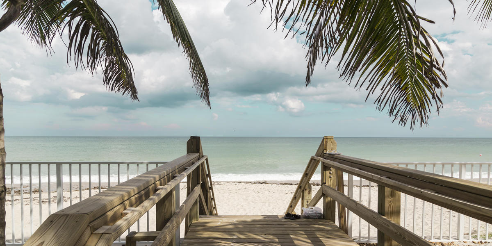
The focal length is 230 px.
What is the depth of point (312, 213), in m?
3.236
